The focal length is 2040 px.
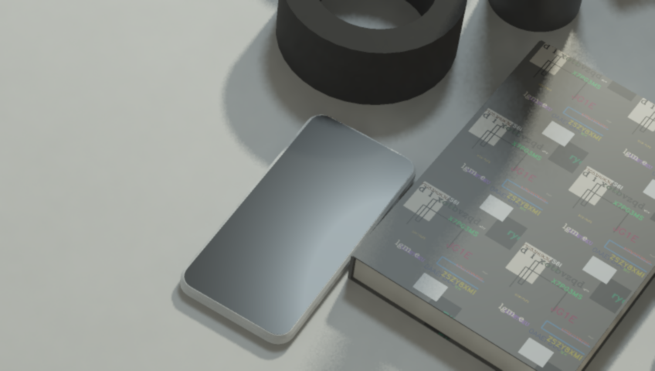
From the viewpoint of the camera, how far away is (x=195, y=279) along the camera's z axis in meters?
1.125

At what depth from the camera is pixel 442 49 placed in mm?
1208

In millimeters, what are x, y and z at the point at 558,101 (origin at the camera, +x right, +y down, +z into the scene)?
(137, -50, 1204)

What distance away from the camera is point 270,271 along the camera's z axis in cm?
113.3

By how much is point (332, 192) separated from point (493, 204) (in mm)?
93

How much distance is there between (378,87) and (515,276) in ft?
0.506

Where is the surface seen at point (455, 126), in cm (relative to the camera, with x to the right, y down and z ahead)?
(7.6, -3.5, 121.6)

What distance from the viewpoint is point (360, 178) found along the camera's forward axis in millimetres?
1176

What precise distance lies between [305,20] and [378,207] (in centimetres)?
12.0

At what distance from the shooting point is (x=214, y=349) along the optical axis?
1109mm

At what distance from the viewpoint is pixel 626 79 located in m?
1.250

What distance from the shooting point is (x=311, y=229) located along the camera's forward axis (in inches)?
45.36

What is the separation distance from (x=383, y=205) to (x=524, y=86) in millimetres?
119

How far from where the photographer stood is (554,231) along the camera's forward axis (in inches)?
45.15

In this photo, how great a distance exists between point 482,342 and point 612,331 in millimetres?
80

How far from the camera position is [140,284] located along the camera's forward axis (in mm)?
1130

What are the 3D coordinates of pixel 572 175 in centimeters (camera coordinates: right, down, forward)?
(14.1, -0.6, 117.2)

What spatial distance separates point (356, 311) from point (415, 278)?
3.9cm
